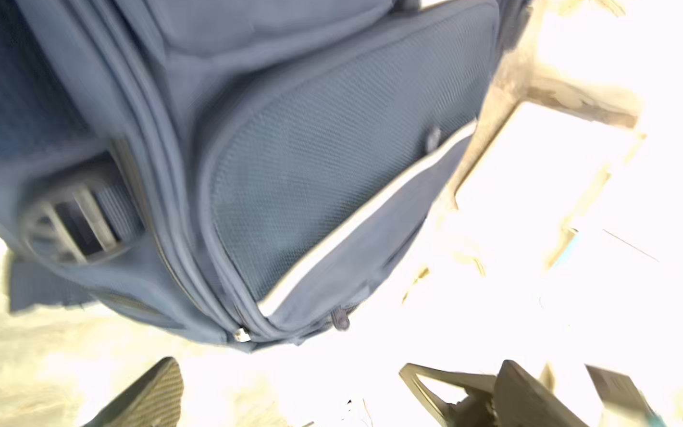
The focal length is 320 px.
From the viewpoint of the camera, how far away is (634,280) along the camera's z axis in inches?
31.89

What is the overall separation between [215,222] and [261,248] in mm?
32

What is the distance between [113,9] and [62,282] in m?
0.13

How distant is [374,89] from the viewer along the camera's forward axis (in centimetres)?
14.9

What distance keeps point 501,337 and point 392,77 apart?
917 mm

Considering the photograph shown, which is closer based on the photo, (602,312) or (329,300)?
(329,300)

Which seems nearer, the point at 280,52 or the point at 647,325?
the point at 280,52

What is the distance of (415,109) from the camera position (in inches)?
7.52

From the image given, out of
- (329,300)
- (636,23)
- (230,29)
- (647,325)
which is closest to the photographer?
(230,29)

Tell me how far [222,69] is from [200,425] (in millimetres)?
362

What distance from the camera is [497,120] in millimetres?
537

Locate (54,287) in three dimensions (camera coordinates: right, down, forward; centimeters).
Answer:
(-13.1, 3.1, 14.3)

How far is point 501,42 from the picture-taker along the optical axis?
252mm

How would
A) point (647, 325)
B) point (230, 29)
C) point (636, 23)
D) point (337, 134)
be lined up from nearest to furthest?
point (230, 29) → point (337, 134) → point (636, 23) → point (647, 325)

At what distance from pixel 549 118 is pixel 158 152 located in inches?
23.00

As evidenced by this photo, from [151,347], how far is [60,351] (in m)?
0.06

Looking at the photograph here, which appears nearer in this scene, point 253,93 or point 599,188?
point 253,93

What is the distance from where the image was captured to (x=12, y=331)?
0.474 feet

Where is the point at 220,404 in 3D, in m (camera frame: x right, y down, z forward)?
(-0.127, 0.185, 0.342)

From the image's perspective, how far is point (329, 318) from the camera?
0.958 ft

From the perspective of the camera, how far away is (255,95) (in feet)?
0.34

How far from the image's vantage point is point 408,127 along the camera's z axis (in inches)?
7.72

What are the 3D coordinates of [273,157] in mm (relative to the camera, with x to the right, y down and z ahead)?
(-27, -21, 124)
